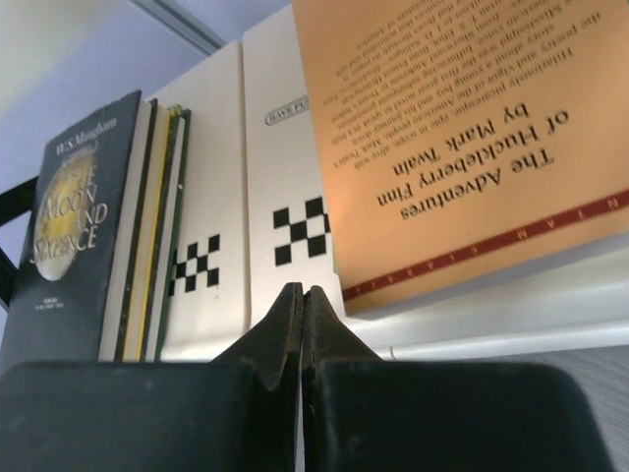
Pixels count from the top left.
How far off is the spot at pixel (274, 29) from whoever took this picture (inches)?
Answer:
Depth: 12.3 in.
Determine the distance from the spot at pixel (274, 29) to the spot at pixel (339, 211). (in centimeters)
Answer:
Estimated: 21.5 cm.
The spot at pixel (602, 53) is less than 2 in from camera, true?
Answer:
Nope.
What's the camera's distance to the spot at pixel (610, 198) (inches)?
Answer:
Somewhere near 4.1 in.
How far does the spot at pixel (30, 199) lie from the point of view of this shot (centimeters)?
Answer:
Looks like 40.6 cm.
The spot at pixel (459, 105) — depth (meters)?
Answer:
About 0.135 m.
